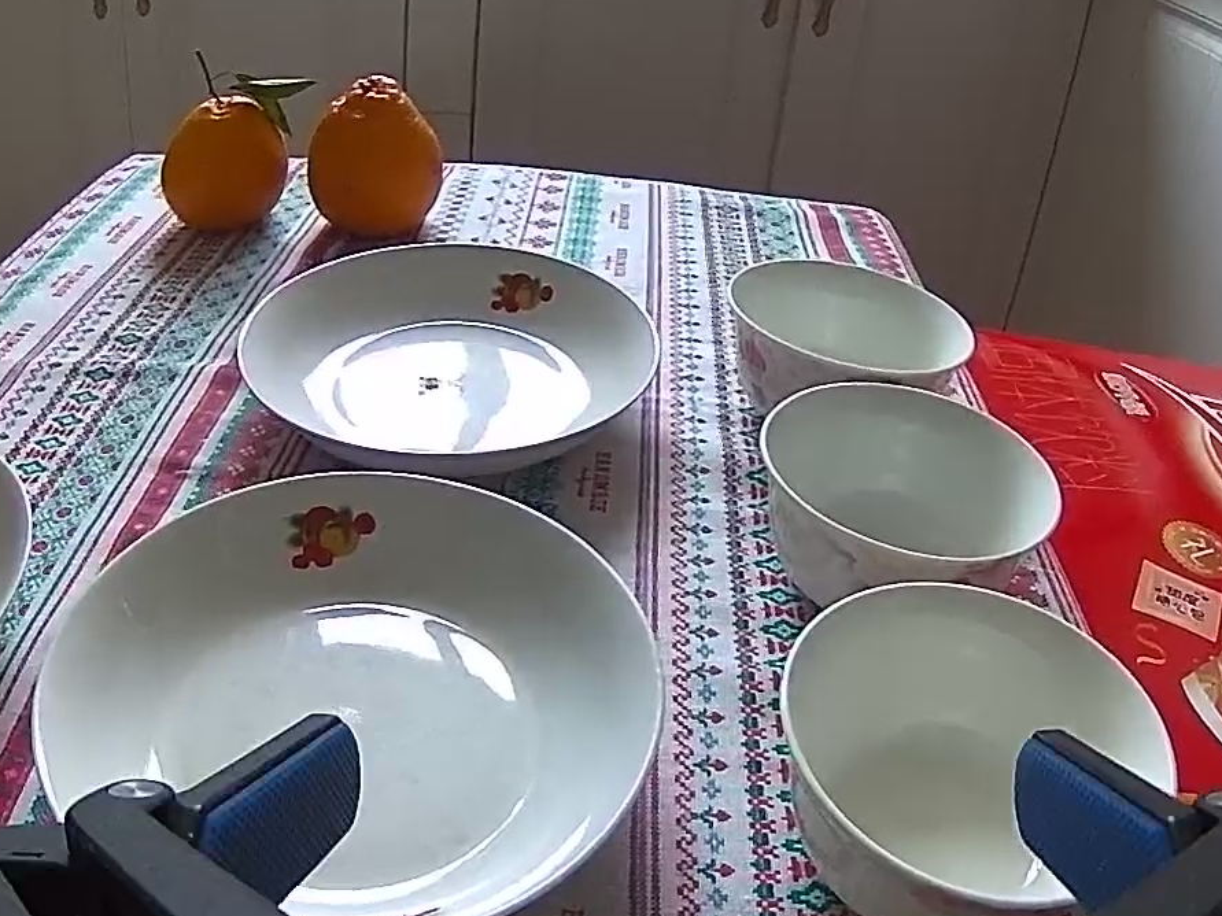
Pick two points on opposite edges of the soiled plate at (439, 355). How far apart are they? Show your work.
Actual span ≈ 17.9 cm
Edge pixels: (240, 359), (656, 359)
Apparent span = 656 − 240 = 416 px
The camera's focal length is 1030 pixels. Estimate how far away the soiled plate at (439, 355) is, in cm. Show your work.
Depth = focal length × actual span / apparent span = 1030 × 17.9 / 416 = 44.3 cm
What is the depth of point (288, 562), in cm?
32.6
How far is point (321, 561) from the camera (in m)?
0.331
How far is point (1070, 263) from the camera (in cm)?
122.7
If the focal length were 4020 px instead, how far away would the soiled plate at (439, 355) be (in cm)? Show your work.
Depth = focal length × actual span / apparent span = 4020 × 17.9 / 416 = 173.0 cm
